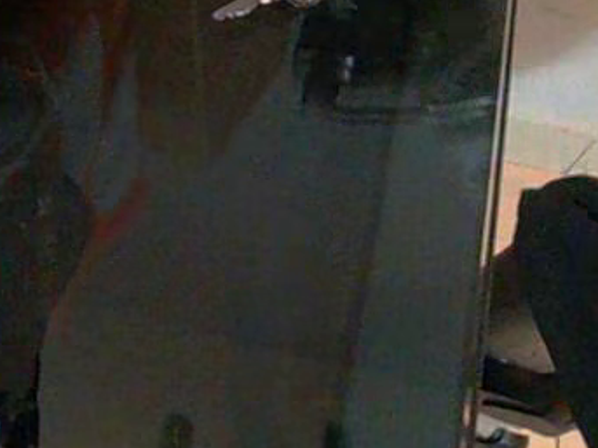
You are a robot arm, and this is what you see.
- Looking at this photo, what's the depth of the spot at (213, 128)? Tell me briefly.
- 11.1 inches or so.
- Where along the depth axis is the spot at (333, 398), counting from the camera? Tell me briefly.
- Somewhere near 9.8 inches.
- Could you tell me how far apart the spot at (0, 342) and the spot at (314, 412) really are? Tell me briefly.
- About 7.2 inches.
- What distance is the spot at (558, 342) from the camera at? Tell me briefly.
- Around 3.7 inches.
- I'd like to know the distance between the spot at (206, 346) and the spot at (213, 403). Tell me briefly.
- Looks like 0.8 inches.
